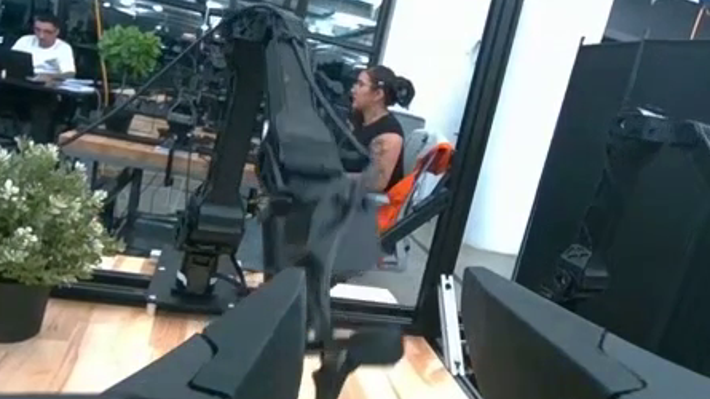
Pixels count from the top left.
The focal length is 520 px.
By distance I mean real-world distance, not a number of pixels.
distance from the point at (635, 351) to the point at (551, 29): 401cm
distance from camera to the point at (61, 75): 337cm
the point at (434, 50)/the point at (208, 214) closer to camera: The point at (208, 214)
